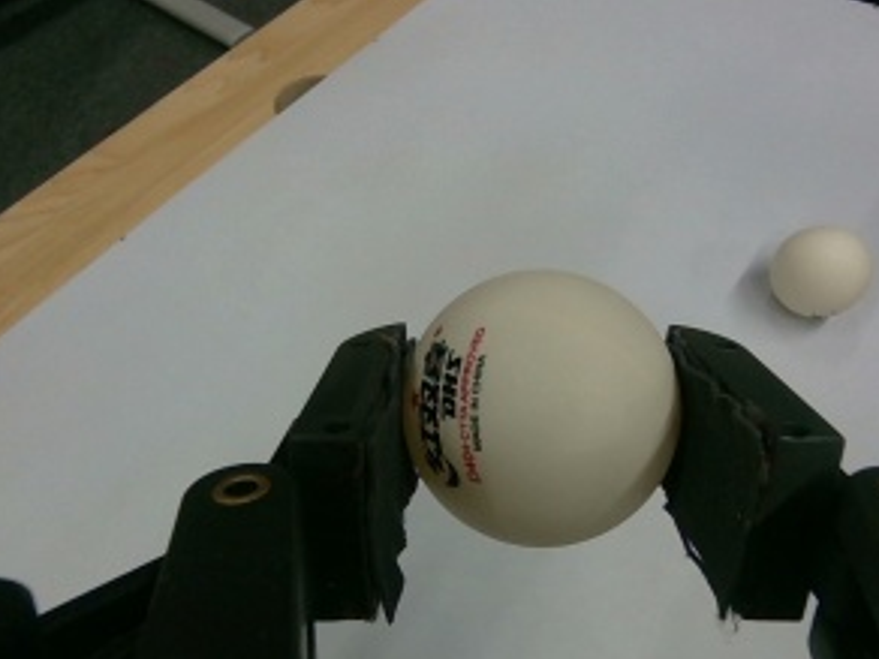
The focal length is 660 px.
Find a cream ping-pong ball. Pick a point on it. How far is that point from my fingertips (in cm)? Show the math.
Where the fingertips would meet: pixel (531, 401), depth ≈ 11.4 cm
Cream ping-pong ball: pixel (543, 470), depth ≈ 8.2 cm
Forward = object depth − fingertip depth = 8.2 − 11.4 = -3.2 cm
Right of the fingertips ≈ -0.1 cm
Down from the fingertips ≈ 0.7 cm
Total distance = √(forward² + right² + down²) = √((-3.2)² + (-0.1)² + 0.7²) = 3.3 cm
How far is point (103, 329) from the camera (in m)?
0.30
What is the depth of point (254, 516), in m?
0.07
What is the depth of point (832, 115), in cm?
36.4
